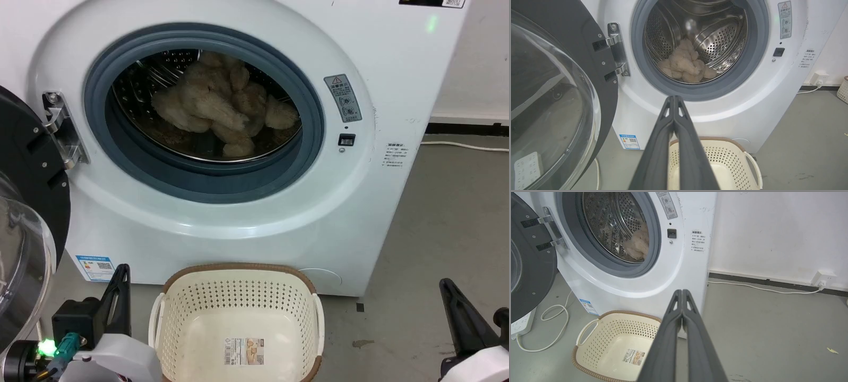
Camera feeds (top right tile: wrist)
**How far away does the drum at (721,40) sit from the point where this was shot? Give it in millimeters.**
678 mm

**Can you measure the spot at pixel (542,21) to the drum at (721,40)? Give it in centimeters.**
68.3 cm

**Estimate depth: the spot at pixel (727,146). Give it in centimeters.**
49.4 cm

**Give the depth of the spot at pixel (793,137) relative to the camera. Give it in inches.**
25.7 in

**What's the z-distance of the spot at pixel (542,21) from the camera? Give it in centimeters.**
17.8 cm

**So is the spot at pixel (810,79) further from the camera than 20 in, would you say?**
yep

